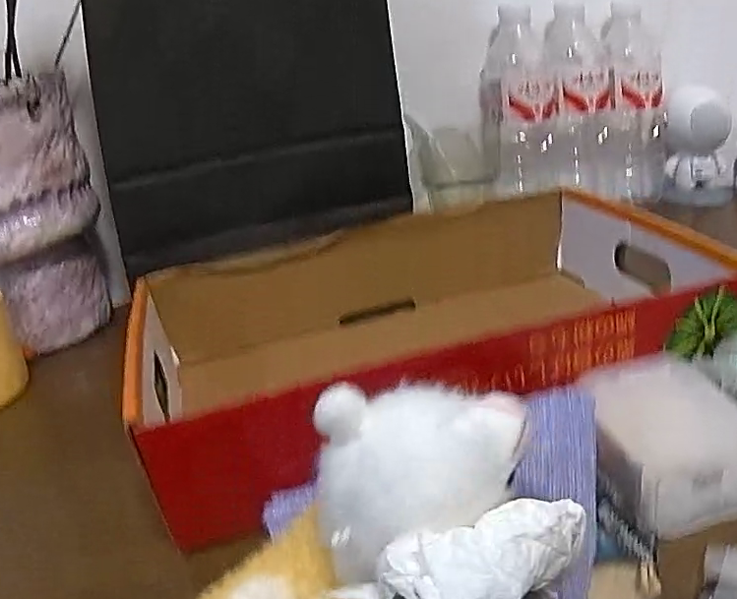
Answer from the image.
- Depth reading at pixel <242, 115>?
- 60.4 centimetres.
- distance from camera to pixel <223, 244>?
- 62.9 centimetres.
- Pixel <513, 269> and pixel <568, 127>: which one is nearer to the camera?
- Pixel <513, 269>.
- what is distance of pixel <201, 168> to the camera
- 60.9 centimetres.
